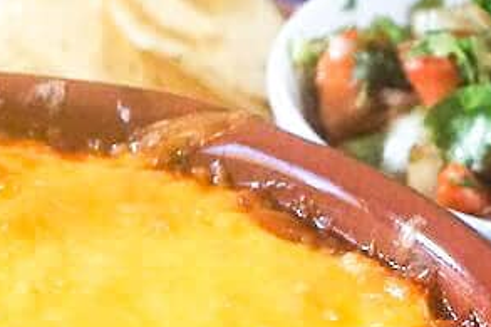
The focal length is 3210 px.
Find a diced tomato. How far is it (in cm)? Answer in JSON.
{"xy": [341, 89], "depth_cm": 65.4}
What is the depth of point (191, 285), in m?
0.488
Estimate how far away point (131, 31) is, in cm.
66.5
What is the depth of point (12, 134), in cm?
52.5
